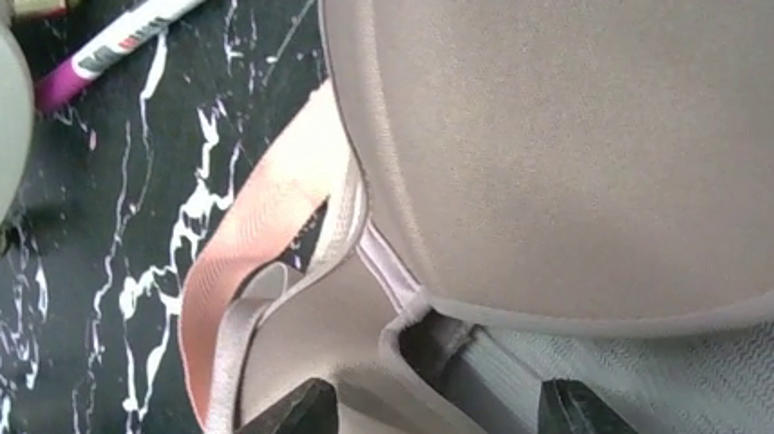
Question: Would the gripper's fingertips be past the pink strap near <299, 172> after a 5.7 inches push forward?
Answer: yes

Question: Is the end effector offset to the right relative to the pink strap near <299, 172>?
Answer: yes

